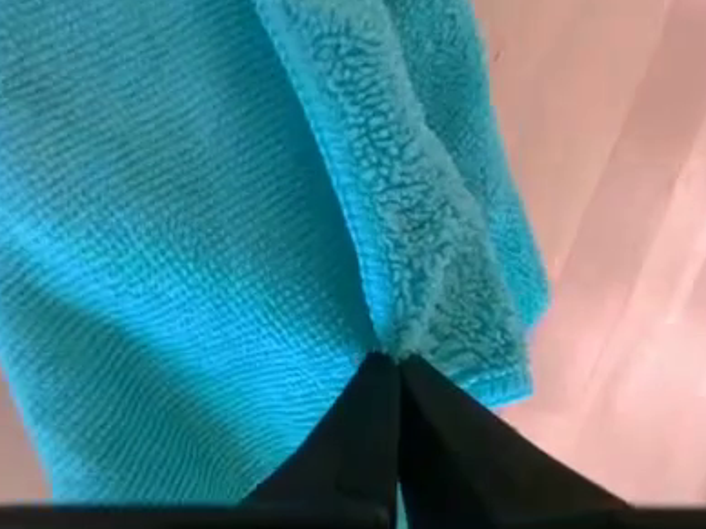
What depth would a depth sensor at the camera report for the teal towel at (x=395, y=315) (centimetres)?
11.8
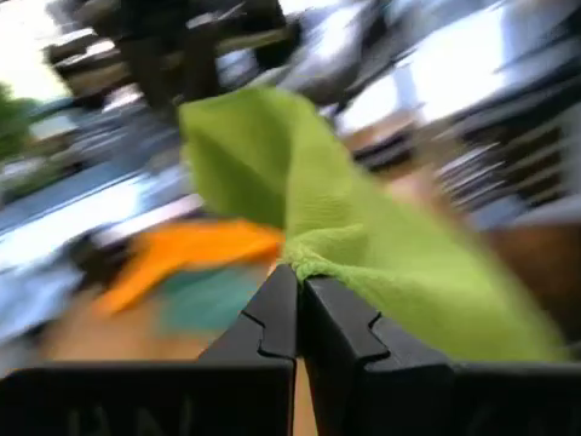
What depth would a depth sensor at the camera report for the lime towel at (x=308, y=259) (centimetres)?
11.4
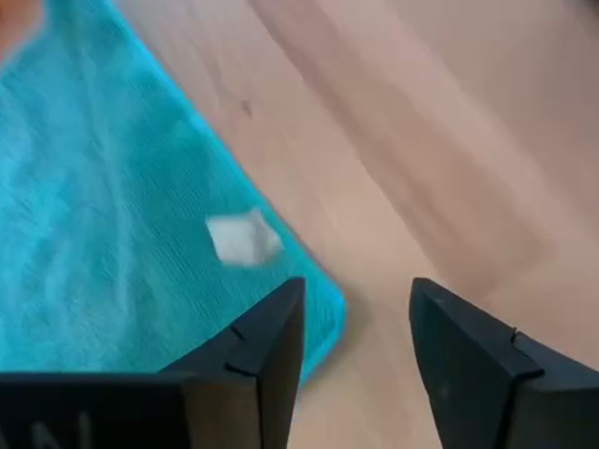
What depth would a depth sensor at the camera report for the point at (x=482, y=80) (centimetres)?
14.4
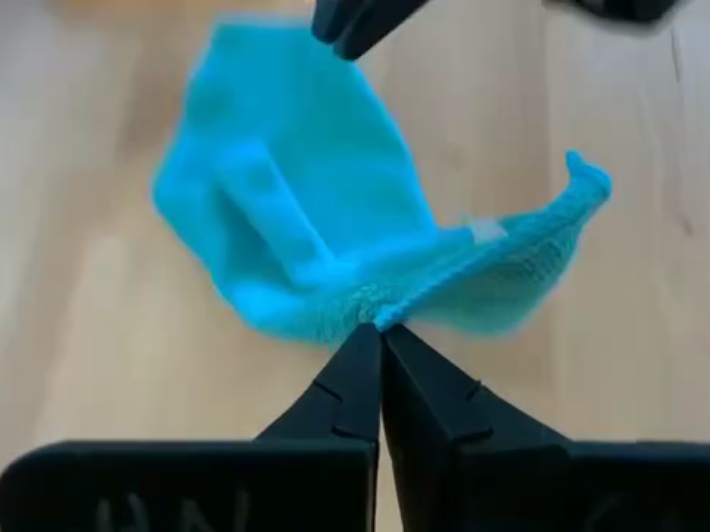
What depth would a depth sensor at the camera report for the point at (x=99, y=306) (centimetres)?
28.8
